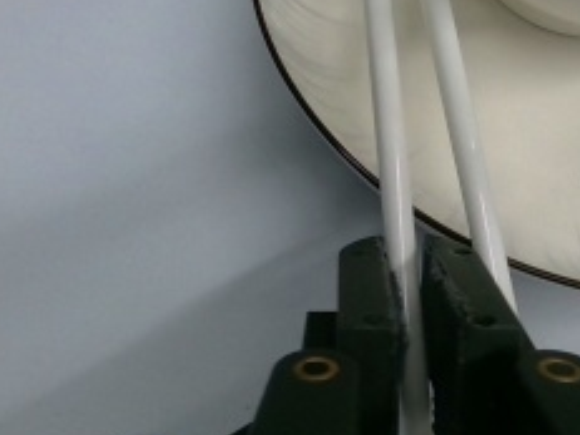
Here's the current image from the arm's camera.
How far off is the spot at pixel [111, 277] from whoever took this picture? It's 5.3 inches away.
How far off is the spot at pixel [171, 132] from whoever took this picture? It's 6.0 inches away.
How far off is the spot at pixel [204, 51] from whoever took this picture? It's 6.4 inches away.
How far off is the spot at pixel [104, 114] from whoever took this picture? It's 6.1 inches away.
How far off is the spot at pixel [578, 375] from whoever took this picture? It's 2.5 inches away.
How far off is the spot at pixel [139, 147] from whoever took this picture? It's 5.9 inches away.
